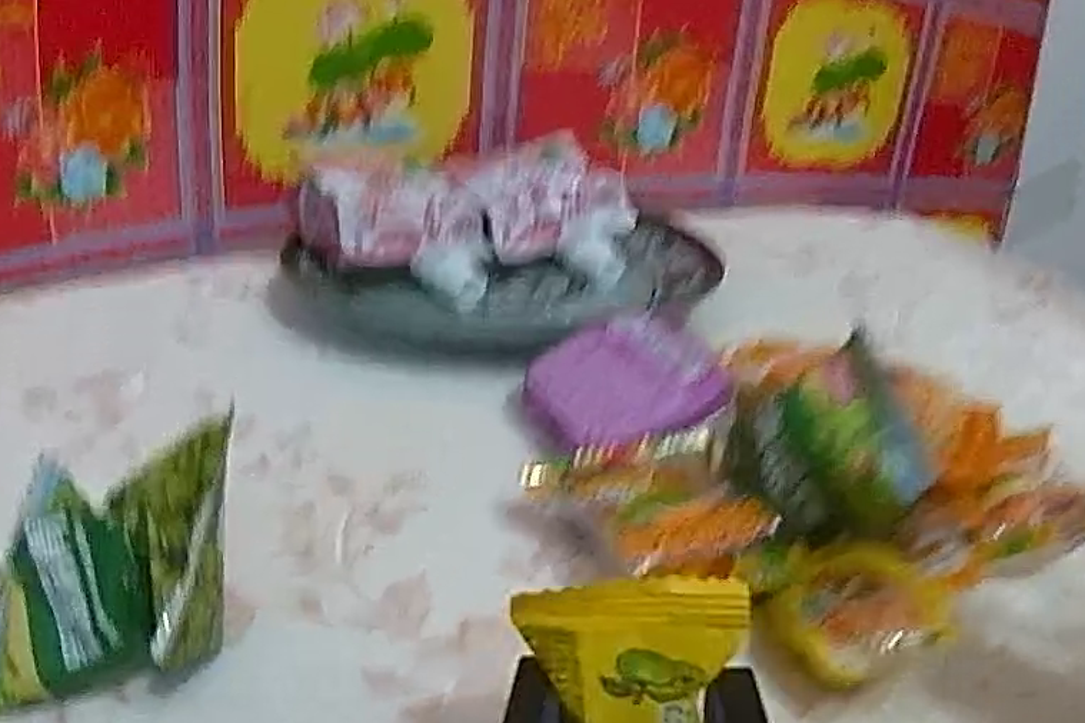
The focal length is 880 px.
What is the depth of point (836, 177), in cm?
53.7
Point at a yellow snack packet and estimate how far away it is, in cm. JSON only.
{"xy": [633, 652], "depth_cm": 11.3}
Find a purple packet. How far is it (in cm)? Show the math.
Position in the image: (618, 382)
Edge pixels: (526, 402), (714, 359)
Size in the image = sqrt((714 - 526)^2 + (402 - 359)^2) = 193 px
Real size ≈ 5.4 cm
Depth = focal length * real size / size in the image = 880 * 5.4 / 193 = 24.6 cm
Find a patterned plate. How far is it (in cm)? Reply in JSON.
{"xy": [372, 310], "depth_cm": 28.4}
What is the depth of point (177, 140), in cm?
33.5
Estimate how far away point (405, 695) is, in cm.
16.3
